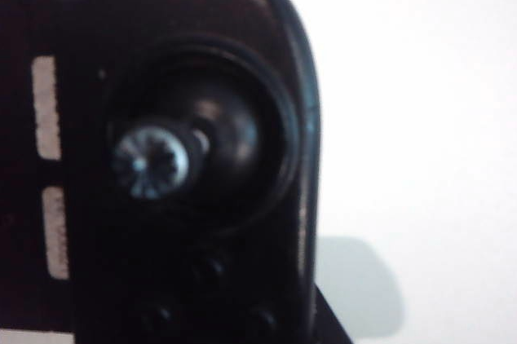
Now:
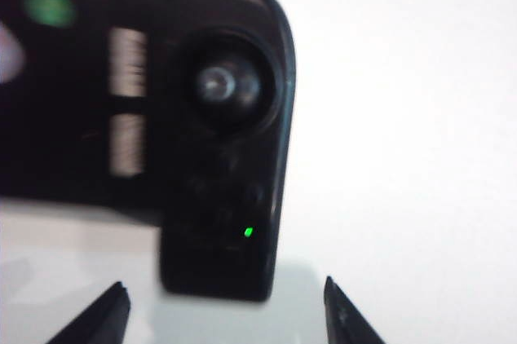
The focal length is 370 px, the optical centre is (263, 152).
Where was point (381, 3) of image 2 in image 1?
out of view
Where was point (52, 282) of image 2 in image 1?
out of view
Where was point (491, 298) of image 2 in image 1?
out of view
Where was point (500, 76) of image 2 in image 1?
out of view
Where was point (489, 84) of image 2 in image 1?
out of view
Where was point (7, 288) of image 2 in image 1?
out of view
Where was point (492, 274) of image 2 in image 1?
out of view
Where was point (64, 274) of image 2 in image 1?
out of view
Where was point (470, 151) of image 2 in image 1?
out of view
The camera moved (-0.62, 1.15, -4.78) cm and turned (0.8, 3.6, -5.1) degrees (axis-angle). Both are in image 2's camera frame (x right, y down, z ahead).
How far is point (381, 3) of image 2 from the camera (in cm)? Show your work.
Match in image 1: out of view, so can't triangulate
Depth by eye: about 13.4 cm
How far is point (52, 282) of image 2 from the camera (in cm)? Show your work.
Match in image 1: out of view, so can't triangulate
Depth by eye: about 17.6 cm
